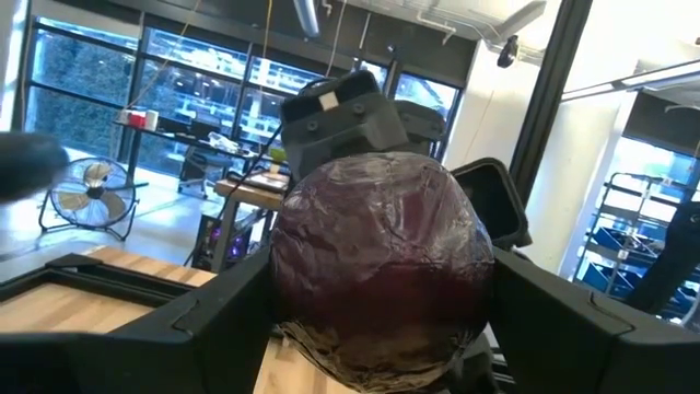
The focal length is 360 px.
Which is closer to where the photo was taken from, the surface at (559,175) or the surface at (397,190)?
surface at (397,190)
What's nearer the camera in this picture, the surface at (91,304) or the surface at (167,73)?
surface at (91,304)
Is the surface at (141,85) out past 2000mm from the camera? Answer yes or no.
Yes
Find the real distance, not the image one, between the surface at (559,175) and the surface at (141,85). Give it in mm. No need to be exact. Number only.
4939
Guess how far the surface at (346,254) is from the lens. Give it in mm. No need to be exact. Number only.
79
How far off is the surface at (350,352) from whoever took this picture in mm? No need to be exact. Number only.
82
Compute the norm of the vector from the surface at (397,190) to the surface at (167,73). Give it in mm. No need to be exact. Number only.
4814
